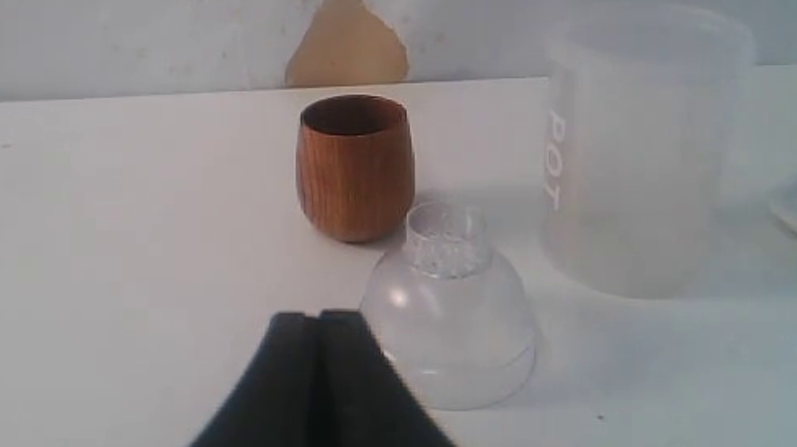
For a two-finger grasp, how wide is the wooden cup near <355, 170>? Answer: 7.2 centimetres or so.
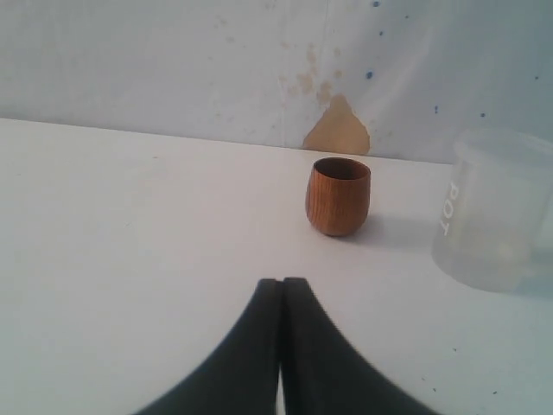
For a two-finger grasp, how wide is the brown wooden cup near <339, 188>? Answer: 7.2 centimetres or so.
